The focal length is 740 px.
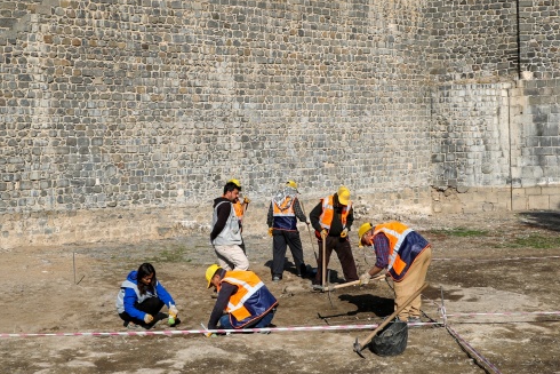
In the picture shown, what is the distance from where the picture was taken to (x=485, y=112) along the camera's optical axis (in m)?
18.8

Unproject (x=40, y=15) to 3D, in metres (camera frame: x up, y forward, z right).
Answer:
(3.10, 13.13, -4.34)

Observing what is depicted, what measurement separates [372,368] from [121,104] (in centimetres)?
938

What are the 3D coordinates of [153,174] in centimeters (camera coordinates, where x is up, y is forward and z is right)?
(25, 1460, -252)

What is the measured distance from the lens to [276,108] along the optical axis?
16.3 meters

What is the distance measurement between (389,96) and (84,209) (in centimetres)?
819

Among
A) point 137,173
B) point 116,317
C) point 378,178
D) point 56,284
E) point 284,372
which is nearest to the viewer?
point 284,372

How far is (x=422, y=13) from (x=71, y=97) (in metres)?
9.53

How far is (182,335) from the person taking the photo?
284 inches

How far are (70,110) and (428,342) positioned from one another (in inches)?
355

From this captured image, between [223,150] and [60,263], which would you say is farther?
[223,150]

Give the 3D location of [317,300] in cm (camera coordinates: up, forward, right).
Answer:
(-141, 926, 46)

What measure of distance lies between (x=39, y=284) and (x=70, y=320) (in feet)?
7.22

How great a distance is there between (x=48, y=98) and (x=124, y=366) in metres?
8.29

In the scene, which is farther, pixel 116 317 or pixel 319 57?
pixel 319 57

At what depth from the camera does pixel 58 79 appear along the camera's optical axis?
1343 centimetres

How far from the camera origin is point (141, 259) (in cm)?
1241

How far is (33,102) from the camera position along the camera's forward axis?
13165mm

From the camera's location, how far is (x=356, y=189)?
17693 millimetres

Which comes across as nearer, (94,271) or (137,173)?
(94,271)

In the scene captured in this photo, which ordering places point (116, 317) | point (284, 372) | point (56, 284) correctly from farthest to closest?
point (56, 284) > point (116, 317) > point (284, 372)

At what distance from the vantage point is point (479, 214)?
1818 cm

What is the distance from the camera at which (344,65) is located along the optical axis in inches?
681
